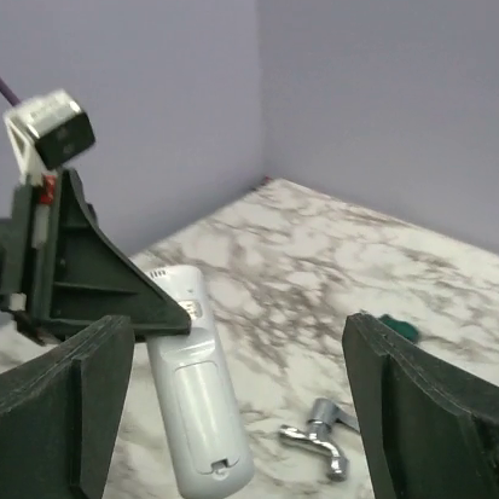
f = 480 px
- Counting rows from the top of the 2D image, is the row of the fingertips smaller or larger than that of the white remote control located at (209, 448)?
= smaller
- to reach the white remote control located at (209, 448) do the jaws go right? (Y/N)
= N
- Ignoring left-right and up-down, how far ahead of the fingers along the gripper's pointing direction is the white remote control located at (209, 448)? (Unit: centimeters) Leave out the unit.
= 1.0
